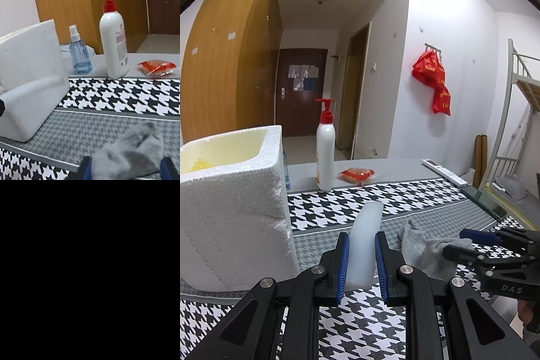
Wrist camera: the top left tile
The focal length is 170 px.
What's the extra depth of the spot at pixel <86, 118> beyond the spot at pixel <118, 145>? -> Roughly 4.3 in.
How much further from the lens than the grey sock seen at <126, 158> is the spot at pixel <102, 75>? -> My estimate is 9.7 in.
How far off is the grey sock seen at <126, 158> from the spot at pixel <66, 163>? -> It's about 3.5 in.
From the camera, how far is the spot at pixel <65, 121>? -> 11.6 in or so.
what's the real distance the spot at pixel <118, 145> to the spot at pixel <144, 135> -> Straight line: 1.4 in.
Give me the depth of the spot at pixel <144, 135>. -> Depth: 7.4 in.
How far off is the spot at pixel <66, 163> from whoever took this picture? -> That's 8.4 in.
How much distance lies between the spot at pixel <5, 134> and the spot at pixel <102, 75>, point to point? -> The distance is about 9.9 in.
